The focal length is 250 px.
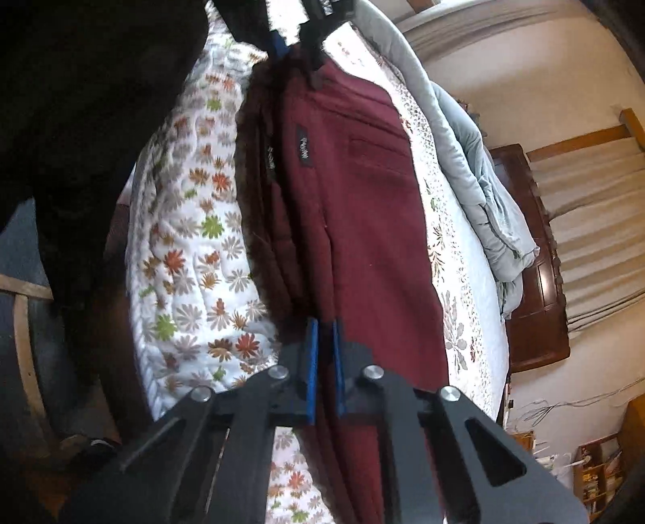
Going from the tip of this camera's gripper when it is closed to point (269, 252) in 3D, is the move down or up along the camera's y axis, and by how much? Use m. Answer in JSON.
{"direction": "up", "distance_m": 0.044}

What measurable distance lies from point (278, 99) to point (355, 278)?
15.1 cm

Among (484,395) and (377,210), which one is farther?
(484,395)

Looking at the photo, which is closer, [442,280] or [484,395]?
[442,280]

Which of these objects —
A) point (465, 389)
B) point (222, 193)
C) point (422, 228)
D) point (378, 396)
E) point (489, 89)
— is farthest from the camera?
point (489, 89)

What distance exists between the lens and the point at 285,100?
15.9 centimetres

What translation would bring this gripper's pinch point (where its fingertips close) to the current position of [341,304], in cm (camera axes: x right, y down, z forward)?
(0.9, -1.3, 1.9)

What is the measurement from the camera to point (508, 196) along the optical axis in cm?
111.4

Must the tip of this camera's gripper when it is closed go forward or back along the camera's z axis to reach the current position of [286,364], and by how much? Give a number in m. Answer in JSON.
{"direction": "back", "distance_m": 0.043}

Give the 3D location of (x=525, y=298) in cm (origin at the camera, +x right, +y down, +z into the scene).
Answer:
(151.0, 24.7, 140.4)

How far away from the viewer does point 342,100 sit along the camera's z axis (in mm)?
191

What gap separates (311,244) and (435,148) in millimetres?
850

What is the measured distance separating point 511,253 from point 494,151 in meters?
1.079

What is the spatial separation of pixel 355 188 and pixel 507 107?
2.429m

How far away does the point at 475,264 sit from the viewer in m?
0.863

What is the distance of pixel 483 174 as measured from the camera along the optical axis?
0.929 m

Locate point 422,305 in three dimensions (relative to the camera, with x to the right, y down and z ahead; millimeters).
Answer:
(87, 36, 208)

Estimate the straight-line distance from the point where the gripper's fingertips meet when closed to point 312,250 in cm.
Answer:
4.8

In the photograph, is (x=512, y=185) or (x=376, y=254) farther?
(x=512, y=185)

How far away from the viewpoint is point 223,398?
69mm

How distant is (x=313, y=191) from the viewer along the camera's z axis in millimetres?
157

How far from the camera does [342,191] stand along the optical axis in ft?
0.597

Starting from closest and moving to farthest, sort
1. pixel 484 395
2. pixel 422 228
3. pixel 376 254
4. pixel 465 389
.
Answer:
pixel 376 254 → pixel 422 228 → pixel 465 389 → pixel 484 395

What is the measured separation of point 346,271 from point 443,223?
0.554 metres

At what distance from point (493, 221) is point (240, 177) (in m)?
1.155

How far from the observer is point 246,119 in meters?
0.167

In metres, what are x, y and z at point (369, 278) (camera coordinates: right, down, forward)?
(0.032, 0.010, 0.179)
